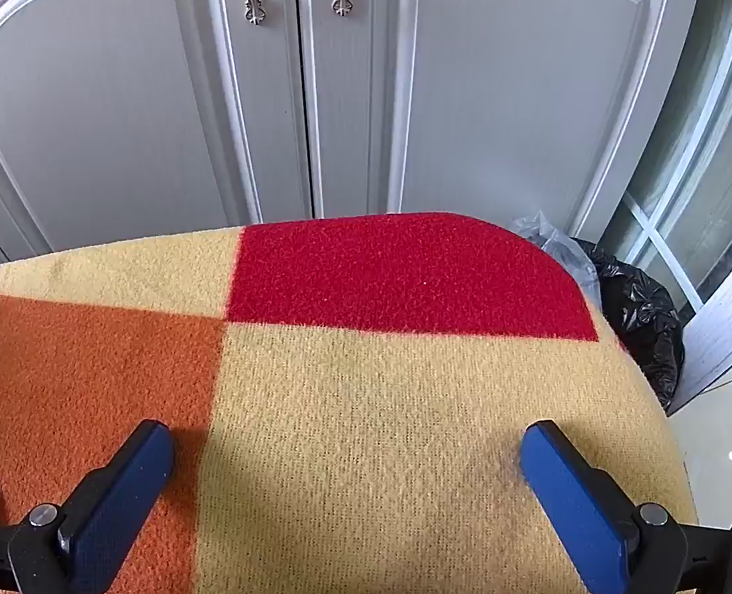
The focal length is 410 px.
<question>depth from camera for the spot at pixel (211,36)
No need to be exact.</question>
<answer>~28 cm</answer>
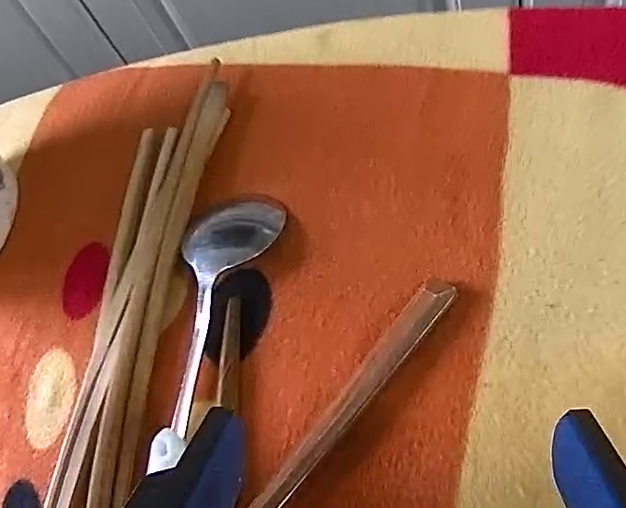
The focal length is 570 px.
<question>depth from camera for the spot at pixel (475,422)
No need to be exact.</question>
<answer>~16 cm</answer>
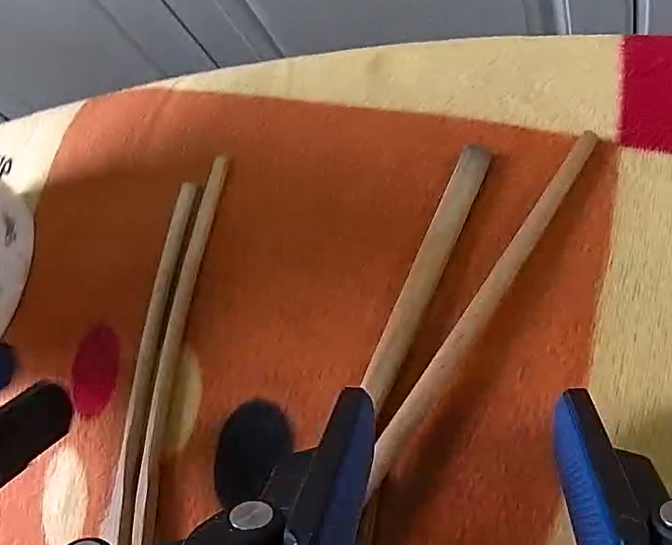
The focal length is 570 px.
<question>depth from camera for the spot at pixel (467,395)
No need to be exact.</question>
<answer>~14 cm</answer>
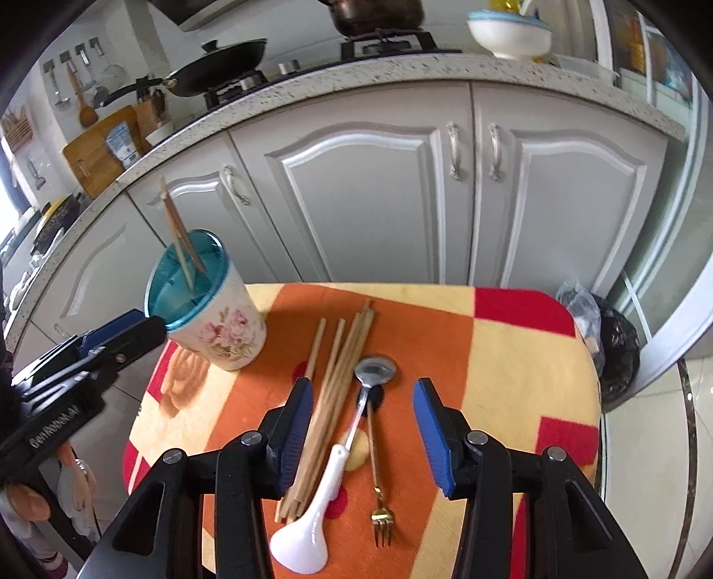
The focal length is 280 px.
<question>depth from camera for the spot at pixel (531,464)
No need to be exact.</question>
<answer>~6 cm</answer>
